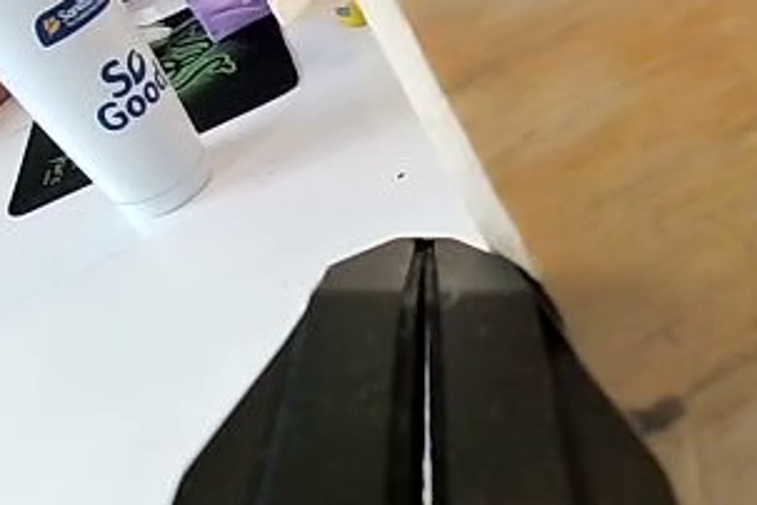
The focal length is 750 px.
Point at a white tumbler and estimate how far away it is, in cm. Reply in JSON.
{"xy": [41, 16], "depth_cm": 41.0}
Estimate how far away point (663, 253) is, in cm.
8.7
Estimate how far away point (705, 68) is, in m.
0.085
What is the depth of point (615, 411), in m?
0.068
